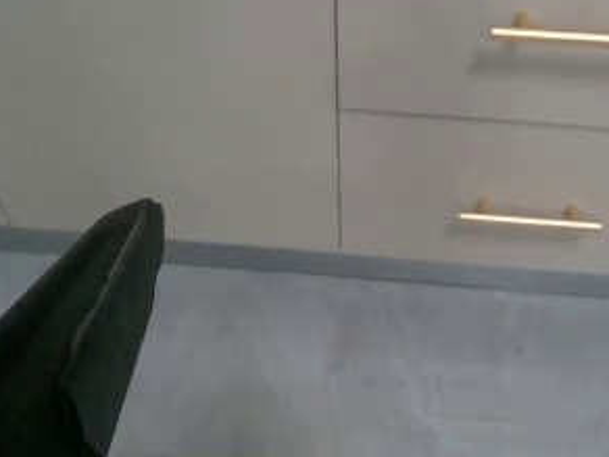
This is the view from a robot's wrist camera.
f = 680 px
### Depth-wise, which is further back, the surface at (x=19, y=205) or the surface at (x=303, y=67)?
the surface at (x=19, y=205)

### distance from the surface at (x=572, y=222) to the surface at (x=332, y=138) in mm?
around 297 millimeters

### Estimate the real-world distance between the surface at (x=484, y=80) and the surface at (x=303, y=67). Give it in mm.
around 174 millimeters

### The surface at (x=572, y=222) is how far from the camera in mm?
around 763 millimeters

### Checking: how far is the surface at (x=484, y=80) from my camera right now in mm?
around 637 millimeters

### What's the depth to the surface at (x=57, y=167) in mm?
around 808 millimeters

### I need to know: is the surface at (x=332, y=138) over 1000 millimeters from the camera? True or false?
false

